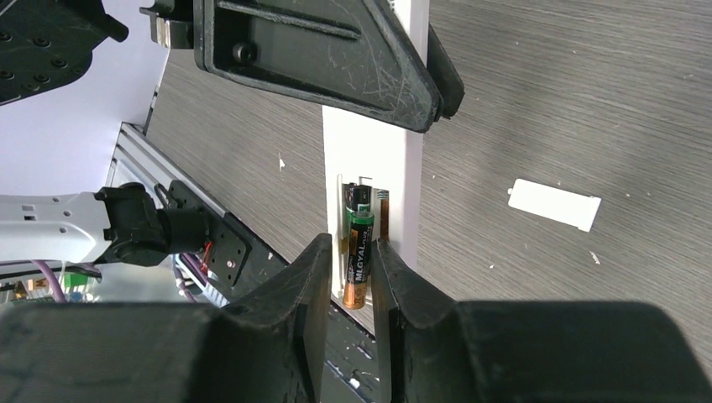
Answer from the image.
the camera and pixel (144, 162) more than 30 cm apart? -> yes
